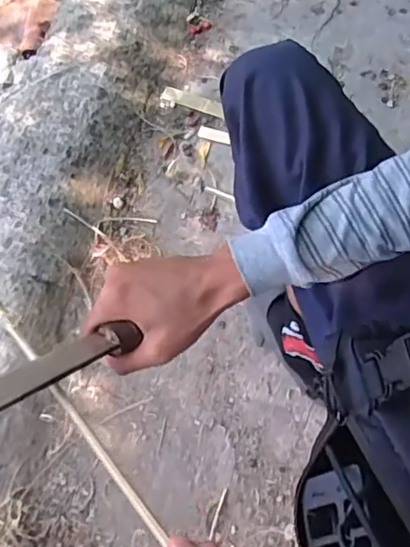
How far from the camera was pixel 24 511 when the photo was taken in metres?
0.897

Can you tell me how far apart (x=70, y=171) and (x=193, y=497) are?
55.7 cm

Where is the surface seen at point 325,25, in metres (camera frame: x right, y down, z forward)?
(0.265, -0.545, 1.145)

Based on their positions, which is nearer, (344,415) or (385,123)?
(344,415)

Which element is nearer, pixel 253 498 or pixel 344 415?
pixel 344 415

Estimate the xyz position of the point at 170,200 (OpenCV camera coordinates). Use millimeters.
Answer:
(-64, -142, 1059)

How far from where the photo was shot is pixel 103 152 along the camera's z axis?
103.2 centimetres

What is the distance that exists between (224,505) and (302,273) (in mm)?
534

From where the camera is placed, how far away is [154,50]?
1110mm

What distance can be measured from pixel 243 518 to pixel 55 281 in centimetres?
45.8

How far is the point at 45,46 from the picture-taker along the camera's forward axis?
1.094 metres

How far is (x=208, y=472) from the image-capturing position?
915 millimetres

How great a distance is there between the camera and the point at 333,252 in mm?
471

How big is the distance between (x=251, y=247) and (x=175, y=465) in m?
0.550

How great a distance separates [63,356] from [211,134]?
0.711 meters

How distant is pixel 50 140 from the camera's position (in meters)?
1.002

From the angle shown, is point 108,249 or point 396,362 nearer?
point 396,362

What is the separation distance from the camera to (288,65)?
0.552 m

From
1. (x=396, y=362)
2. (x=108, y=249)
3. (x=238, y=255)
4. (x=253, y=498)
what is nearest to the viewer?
(x=396, y=362)

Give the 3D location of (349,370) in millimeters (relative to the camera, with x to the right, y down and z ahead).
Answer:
(111, 70, 442)

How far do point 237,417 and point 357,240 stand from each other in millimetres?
525

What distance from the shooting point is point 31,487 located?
0.907 metres

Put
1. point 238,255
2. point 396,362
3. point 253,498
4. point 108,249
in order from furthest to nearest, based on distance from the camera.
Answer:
point 108,249 > point 253,498 > point 238,255 > point 396,362
